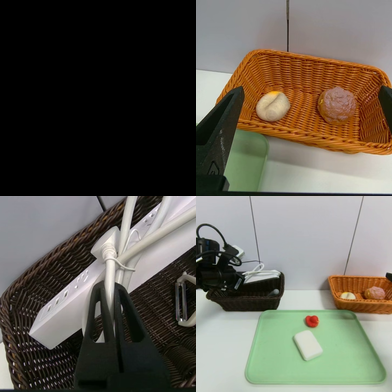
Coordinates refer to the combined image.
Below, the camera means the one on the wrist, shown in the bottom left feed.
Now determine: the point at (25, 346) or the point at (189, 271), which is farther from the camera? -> the point at (189, 271)
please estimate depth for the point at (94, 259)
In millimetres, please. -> 239 millimetres
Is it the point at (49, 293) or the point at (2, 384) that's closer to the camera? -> the point at (49, 293)
